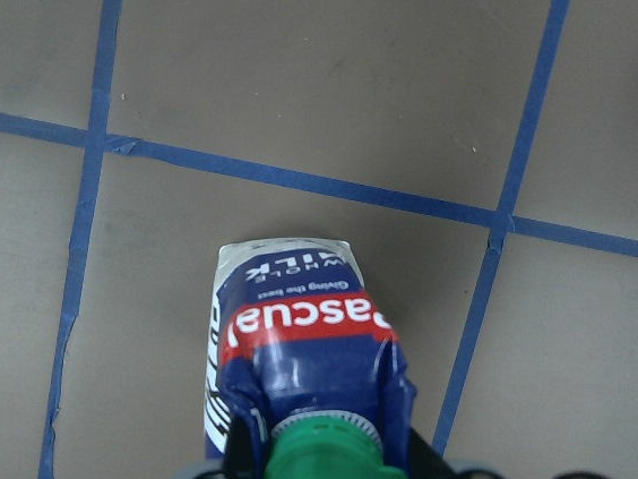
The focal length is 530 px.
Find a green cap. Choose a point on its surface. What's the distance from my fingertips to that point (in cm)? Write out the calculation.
Where the fingertips would meet: at (317, 435), depth ≈ 16.0 cm
Green cap: at (324, 473), depth ≈ 12.6 cm
Forward = object depth - fingertip depth = 12.6 - 16.0 = -3.4 cm
Right of the fingertips ≈ -0.1 cm
Down from the fingertips ≈ -0.3 cm
Distance = √(forward² + right² + down²) = √((-3.4)² + (-0.1)² + (-0.3)²) = 3.4 cm
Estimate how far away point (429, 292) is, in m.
0.315
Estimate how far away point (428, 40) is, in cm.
28.8
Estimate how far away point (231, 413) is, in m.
0.146
